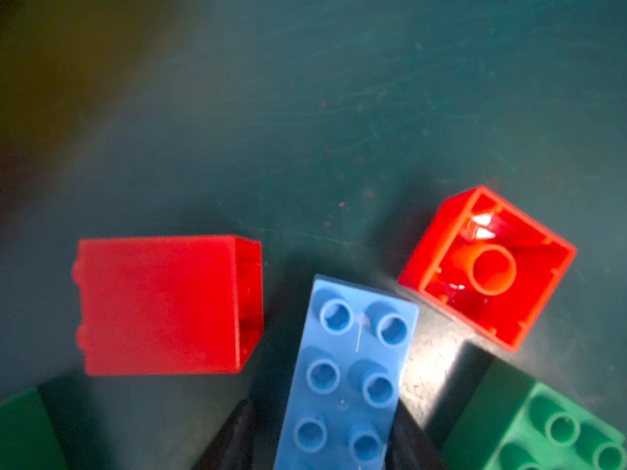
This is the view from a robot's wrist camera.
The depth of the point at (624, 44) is 9 cm.
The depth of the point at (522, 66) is 9 cm.
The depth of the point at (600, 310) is 9 cm.
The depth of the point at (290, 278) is 9 cm.
